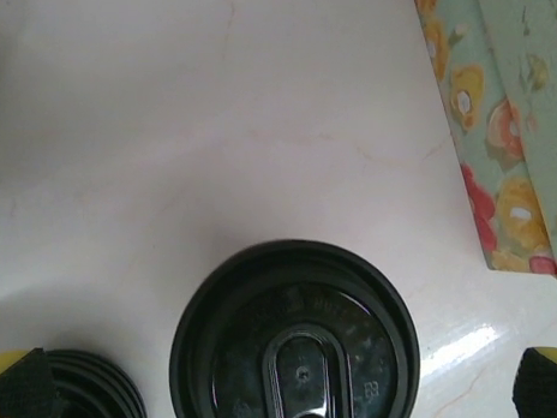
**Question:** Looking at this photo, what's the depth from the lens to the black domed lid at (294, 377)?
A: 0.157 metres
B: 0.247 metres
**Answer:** A

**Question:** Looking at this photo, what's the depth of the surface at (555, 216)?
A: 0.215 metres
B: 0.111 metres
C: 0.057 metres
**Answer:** A

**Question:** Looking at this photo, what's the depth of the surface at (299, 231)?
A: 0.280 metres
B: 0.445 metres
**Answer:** A

